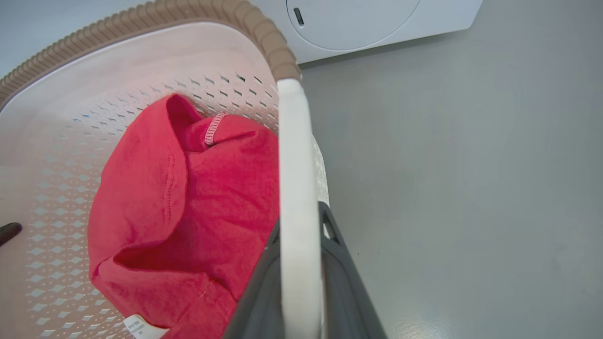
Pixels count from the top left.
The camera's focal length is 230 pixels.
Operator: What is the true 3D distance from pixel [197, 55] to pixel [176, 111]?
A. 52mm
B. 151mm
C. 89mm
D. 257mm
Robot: A.
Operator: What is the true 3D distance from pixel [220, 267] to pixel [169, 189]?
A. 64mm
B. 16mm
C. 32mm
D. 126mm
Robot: A.
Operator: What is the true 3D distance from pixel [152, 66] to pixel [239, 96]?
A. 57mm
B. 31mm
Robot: A.
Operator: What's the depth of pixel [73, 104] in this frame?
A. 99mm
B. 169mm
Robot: B.
